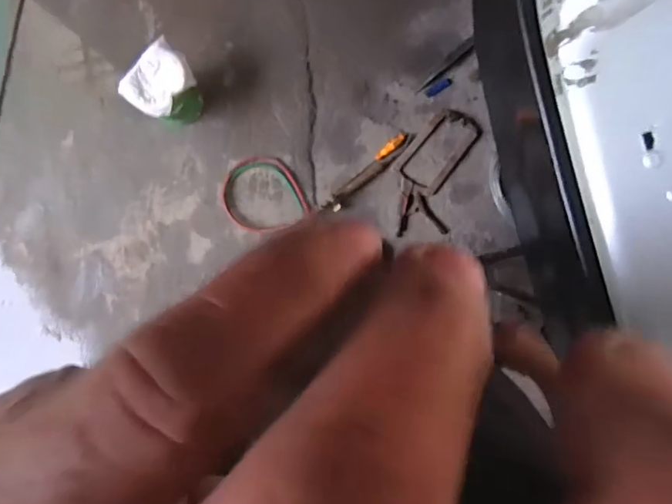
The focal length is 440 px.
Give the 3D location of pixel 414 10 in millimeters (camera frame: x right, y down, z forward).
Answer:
(242, -758, 1387)

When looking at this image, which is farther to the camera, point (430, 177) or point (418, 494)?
point (430, 177)

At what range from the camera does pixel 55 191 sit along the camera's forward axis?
1330 mm

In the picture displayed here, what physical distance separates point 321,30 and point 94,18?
739 mm

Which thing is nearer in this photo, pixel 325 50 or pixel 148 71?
pixel 148 71

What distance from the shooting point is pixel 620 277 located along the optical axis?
2.287ft

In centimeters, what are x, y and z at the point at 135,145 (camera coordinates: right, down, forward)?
(-63.0, -33.6, 132.3)

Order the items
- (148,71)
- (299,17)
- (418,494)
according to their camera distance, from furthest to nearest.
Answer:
(299,17)
(148,71)
(418,494)

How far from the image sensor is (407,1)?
138.9 cm

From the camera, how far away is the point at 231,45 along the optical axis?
1.368m

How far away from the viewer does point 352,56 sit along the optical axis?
132.8 cm

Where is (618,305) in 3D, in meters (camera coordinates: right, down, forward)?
(0.424, 0.079, 0.716)

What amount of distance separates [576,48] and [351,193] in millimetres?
728

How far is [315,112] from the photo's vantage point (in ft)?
4.405

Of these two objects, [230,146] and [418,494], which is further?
[230,146]

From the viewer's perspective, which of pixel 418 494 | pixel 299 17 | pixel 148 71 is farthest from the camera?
pixel 299 17

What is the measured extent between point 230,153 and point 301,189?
0.255m

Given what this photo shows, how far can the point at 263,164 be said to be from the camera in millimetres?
1349

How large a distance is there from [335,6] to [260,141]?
47.5 cm

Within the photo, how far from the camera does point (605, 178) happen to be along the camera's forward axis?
0.671 metres

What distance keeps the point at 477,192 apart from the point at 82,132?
1228mm

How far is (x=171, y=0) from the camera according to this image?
54.12 inches

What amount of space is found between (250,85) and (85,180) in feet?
1.993
